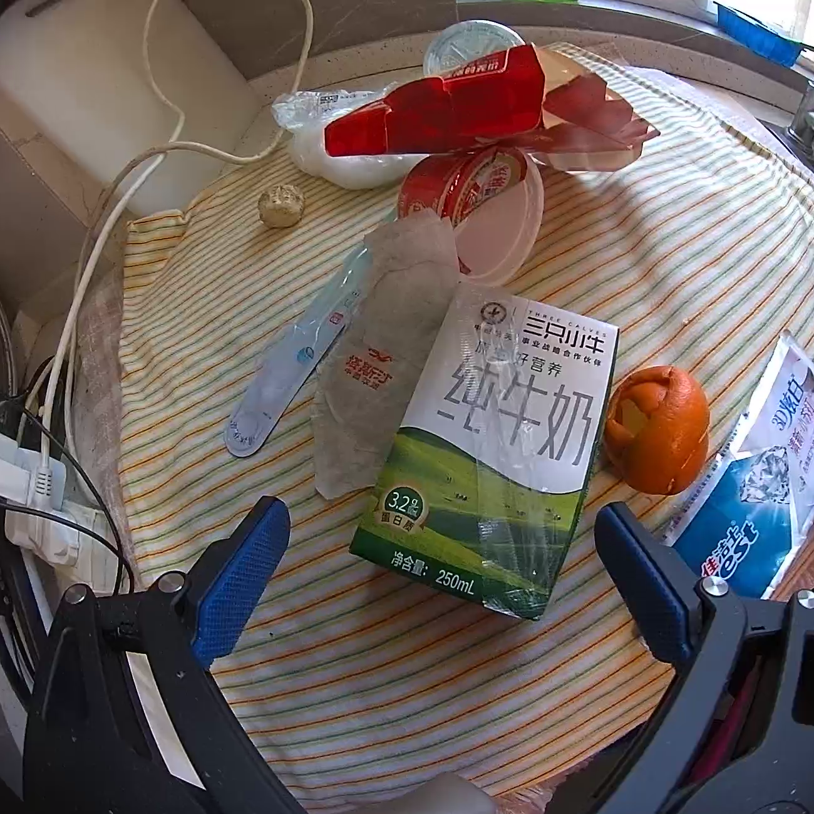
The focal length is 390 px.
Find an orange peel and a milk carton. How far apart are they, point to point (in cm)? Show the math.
Orange peel: pixel (657, 429), depth ≈ 11.2 cm
Milk carton: pixel (485, 451), depth ≈ 12.0 cm
Difference in the image plane ≈ 5.8 cm
Depth difference = 12.0 − 11.2 = 0.8 cm
Distance = √(difference in the image plane² + depth difference²) = √(5.8² + 0.8²) = 5.9 cm
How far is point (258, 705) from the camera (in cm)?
12.7
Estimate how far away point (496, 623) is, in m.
0.133
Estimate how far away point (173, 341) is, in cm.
21.2
